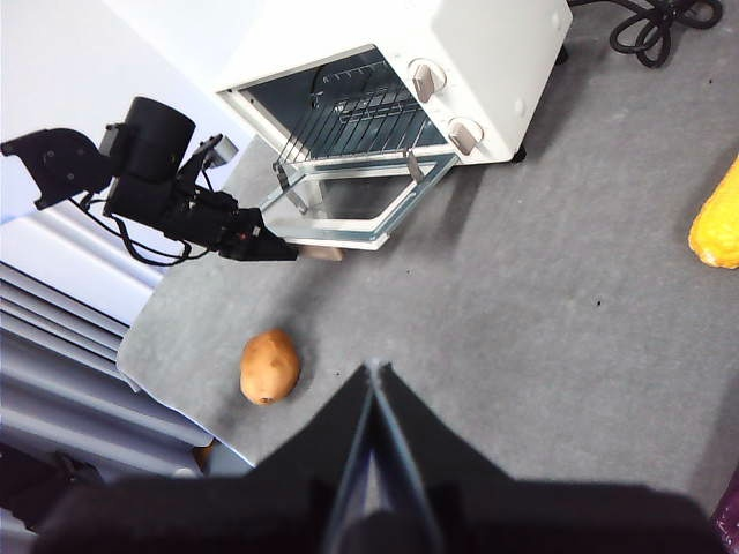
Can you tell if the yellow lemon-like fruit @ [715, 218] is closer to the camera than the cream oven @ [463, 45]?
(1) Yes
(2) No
(1)
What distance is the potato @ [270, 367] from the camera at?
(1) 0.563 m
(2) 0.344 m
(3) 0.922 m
(1)
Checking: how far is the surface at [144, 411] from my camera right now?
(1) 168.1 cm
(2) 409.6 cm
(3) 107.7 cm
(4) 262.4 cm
(1)
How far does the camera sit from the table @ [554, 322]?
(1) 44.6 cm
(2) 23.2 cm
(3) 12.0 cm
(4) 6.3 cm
(1)
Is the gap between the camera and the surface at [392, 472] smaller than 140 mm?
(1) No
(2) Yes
(2)
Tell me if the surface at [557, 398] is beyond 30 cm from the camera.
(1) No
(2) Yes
(2)
